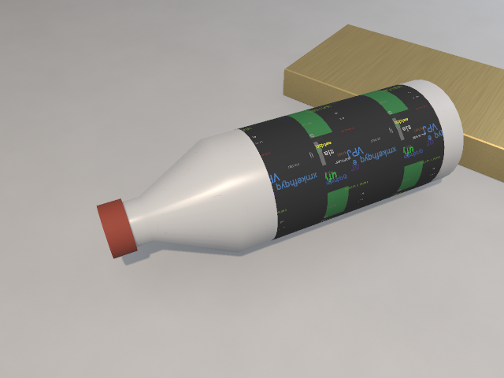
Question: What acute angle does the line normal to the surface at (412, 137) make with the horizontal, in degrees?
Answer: About 43°

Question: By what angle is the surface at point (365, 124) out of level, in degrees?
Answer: About 21°

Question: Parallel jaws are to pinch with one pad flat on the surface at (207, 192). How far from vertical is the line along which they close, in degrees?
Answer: About 44°

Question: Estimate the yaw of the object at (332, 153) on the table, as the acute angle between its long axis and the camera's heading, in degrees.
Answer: About 66°

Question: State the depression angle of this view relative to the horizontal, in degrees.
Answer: About 44°

